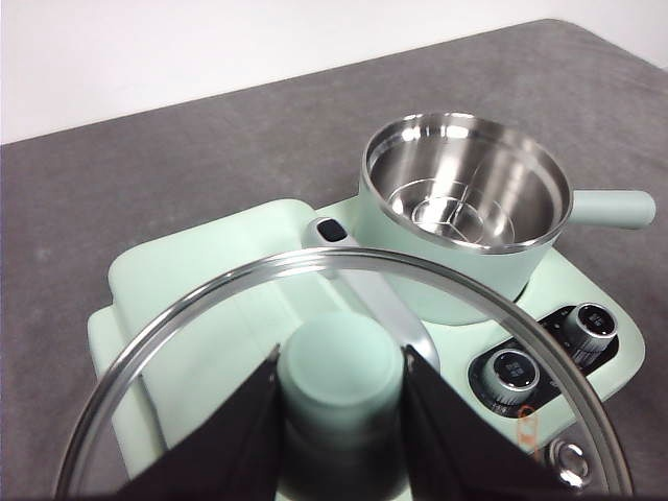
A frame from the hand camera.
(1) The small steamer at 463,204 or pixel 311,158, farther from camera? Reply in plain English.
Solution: Between the small steamer at 463,204 and pixel 311,158, the one lying at greater depth is pixel 311,158.
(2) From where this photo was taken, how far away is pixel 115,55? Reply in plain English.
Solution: In camera coordinates, pixel 115,55 has a depth of 55.9cm.
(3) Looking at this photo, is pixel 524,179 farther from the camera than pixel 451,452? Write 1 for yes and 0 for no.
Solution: 1
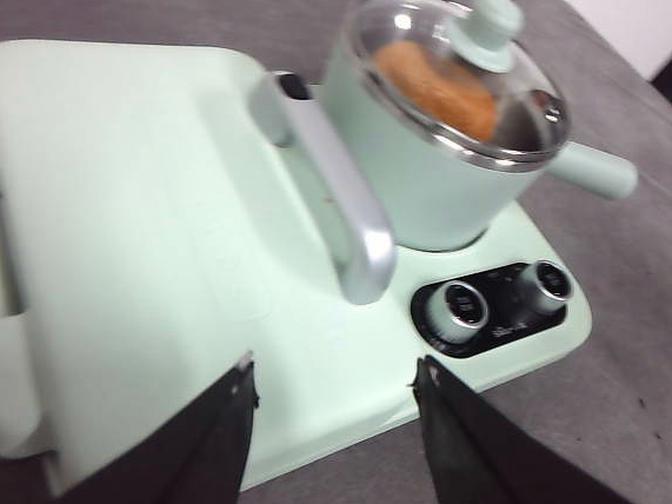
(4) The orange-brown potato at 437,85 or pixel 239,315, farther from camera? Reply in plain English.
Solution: Between the orange-brown potato at 437,85 and pixel 239,315, the one lying at greater depth is the orange-brown potato at 437,85.
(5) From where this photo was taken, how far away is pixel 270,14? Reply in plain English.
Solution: In camera coordinates, pixel 270,14 has a depth of 56.1cm.
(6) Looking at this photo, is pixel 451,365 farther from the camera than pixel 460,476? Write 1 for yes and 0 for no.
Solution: 1
